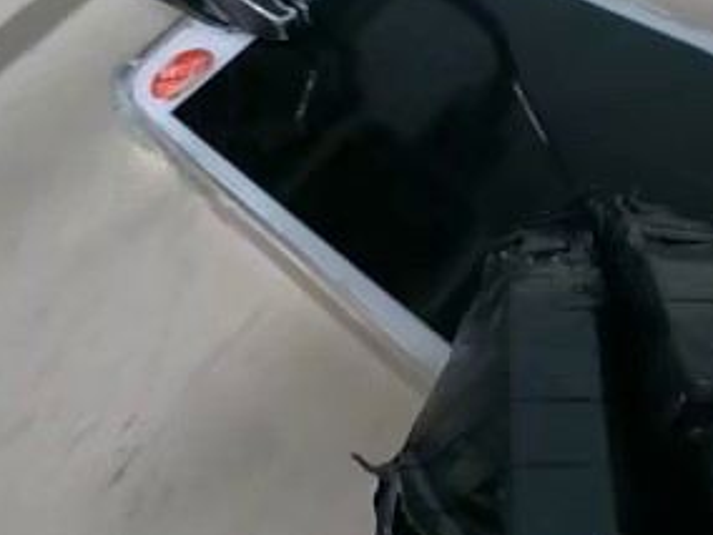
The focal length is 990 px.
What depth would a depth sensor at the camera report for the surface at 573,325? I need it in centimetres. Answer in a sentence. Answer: The camera's distance to the surface at 573,325 comes out to 7.0 cm.
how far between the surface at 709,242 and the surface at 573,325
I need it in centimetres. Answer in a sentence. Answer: The direct distance between the surface at 709,242 and the surface at 573,325 works out to 2.2 cm.
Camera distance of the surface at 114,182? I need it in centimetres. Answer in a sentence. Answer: From the viewpoint of this photo, the surface at 114,182 is 15.6 cm away.
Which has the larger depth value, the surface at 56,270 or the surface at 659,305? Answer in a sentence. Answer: In terms of distance to the camera, between the surface at 56,270 and the surface at 659,305 the larger belongs to the surface at 56,270.
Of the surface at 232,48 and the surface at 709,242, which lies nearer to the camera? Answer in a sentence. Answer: Looking at the surface at 232,48 and the surface at 709,242, the camera sits closer to the surface at 709,242.
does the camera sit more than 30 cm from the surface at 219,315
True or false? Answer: False.
